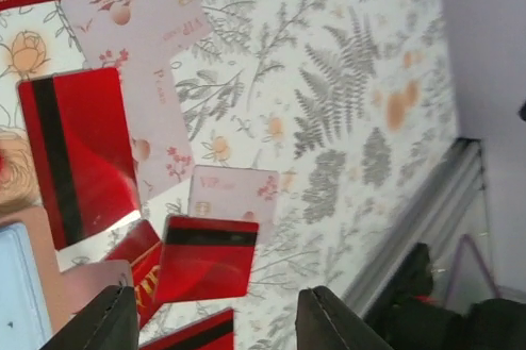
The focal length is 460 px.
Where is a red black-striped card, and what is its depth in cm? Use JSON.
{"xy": [71, 104], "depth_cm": 23.0}
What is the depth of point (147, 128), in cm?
26.3
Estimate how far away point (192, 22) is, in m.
0.279
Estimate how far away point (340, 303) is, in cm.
8.0
